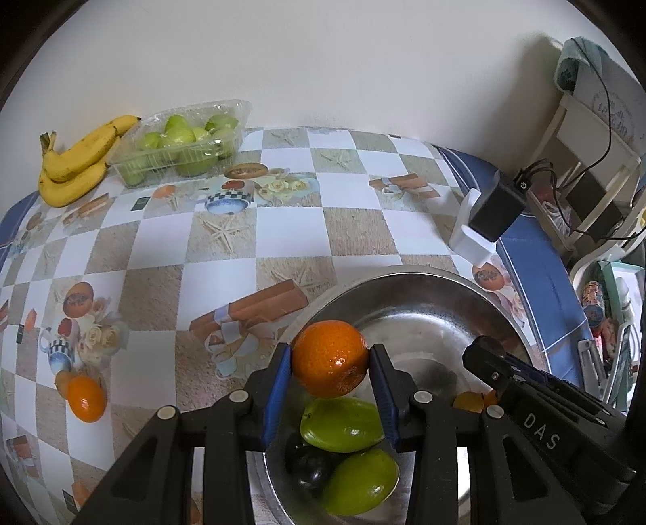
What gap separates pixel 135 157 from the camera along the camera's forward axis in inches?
7.94

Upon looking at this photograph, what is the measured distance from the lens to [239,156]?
278 mm

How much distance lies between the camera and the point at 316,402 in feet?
0.440

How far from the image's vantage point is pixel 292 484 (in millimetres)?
110

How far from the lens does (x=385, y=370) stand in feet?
0.307

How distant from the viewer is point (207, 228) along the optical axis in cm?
21.0

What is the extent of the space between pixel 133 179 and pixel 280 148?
0.659 ft

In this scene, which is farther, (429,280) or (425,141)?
(425,141)

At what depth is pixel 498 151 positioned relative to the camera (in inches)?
15.44

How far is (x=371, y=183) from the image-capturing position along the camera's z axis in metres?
0.277

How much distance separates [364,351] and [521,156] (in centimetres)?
62.4

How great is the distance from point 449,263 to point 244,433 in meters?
0.240

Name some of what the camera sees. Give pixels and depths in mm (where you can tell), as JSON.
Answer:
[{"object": "steel bowl", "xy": [424, 282], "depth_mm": 185}, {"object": "dark plum", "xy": [309, 460], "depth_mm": 116}, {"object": "chair", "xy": [586, 161]}]

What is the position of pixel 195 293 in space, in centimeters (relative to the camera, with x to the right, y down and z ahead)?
(-10.6, 0.8, 17.8)

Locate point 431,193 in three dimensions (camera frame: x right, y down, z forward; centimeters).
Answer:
(13.7, -12.0, 29.3)

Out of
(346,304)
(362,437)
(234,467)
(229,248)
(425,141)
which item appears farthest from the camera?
(425,141)

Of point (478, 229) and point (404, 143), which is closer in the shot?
point (478, 229)

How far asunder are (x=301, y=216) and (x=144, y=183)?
220 millimetres
